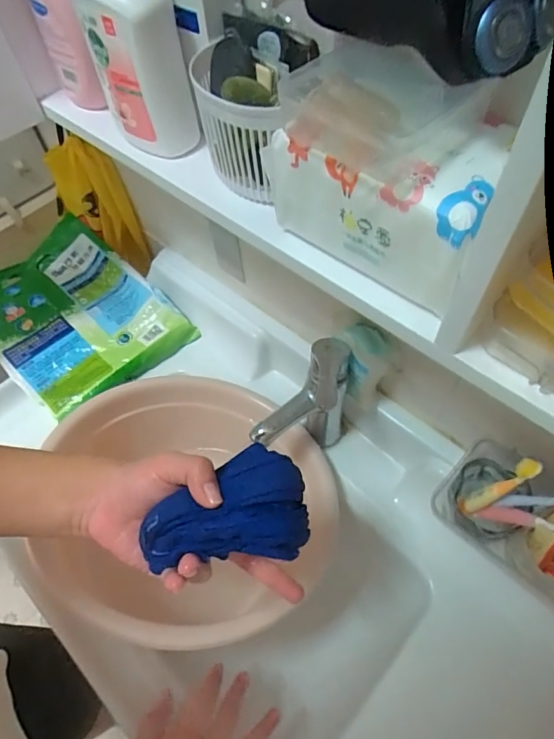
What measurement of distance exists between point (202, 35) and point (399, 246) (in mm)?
246

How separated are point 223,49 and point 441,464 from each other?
1.588 feet

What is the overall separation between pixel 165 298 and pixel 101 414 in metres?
0.232

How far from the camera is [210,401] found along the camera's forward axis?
671 millimetres

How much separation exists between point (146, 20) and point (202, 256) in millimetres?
390

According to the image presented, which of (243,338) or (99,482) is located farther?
(243,338)

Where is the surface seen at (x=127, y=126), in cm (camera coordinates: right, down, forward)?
(-13.5, -21.9, 41.7)

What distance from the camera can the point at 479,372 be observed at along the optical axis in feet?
0.961

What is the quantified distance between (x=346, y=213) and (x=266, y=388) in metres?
0.439

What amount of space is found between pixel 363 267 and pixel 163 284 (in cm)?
50.4

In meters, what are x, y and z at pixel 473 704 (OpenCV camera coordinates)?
(0.209, 0.355, 0.476)

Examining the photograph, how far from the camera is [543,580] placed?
1.462ft

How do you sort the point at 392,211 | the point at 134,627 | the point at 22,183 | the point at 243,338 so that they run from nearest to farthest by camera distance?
the point at 392,211, the point at 134,627, the point at 243,338, the point at 22,183

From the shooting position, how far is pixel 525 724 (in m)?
0.452

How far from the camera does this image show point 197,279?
73.9 cm

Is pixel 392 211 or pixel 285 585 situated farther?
pixel 285 585

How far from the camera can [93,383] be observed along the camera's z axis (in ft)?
2.238

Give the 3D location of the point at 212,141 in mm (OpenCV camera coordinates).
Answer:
(-52, -184, 372)

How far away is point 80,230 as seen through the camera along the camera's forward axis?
804mm

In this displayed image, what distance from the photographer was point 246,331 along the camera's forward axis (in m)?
0.713

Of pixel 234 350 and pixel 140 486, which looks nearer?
pixel 140 486

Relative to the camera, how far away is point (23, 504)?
346 millimetres

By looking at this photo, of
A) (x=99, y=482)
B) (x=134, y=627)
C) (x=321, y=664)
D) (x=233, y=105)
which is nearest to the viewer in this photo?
(x=233, y=105)
